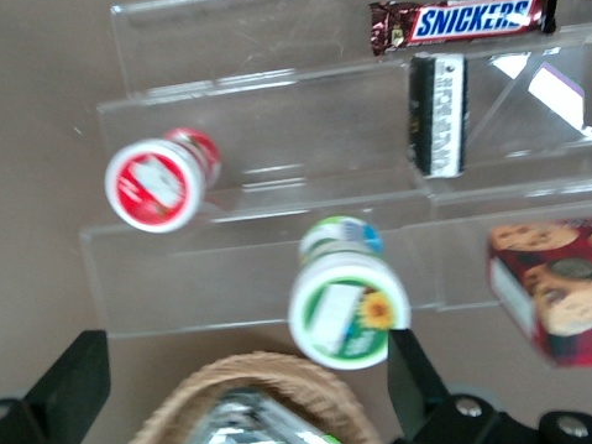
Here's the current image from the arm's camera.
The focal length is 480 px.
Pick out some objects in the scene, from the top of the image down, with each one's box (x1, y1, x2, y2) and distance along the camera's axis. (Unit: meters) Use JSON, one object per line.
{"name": "white and red container", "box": [105, 127, 220, 233], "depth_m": 0.281}
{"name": "white and green container", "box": [289, 216, 410, 370], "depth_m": 0.221}

